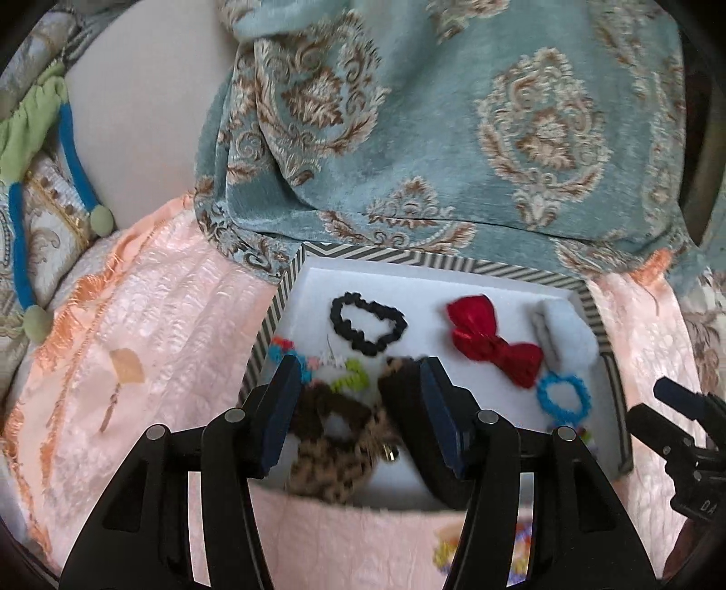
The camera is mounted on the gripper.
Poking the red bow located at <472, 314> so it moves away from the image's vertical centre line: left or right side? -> left
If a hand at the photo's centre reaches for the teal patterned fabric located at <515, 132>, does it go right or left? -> right
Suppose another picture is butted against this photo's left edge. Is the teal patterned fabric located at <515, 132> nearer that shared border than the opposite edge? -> no
